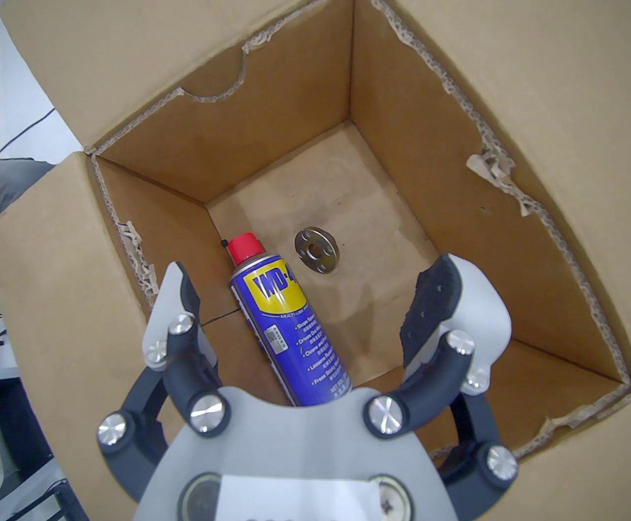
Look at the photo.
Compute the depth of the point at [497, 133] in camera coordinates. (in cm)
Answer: It's roughly 12.2 cm from the lens.
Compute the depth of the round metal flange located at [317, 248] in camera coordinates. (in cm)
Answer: It's roughly 26.0 cm from the lens.
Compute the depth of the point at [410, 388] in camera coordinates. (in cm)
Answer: It's roughly 6.6 cm from the lens.
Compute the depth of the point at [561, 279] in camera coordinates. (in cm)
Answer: It's roughly 12.5 cm from the lens.
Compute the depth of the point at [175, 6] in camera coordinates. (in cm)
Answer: It's roughly 13.7 cm from the lens.
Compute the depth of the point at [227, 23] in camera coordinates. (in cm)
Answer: It's roughly 14.4 cm from the lens.
